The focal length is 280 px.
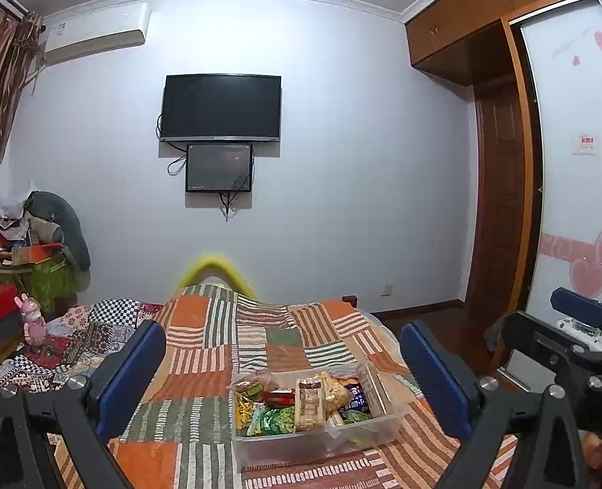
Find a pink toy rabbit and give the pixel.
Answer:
(32,324)

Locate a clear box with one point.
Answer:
[321,439]

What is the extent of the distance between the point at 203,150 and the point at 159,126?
329 mm

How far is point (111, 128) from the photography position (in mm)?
1406

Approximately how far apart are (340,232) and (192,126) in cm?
118.2

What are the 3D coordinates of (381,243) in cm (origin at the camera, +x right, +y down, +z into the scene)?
(59.0, -0.6, 202.3)

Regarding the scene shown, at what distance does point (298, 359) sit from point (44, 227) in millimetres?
1678

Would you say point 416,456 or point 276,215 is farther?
point 276,215

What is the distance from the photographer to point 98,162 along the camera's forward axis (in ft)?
4.66

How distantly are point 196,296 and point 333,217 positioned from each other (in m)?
1.16

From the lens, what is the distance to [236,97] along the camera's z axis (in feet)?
5.01

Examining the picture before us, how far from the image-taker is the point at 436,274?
7.299 feet

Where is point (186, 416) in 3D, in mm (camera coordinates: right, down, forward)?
(-199, 309, 407)

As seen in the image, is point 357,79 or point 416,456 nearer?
point 416,456

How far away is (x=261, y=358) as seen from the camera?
2.378 feet

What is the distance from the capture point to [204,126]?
1.51m

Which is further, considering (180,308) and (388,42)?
(388,42)

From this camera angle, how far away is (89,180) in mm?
1421

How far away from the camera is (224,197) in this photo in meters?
1.69
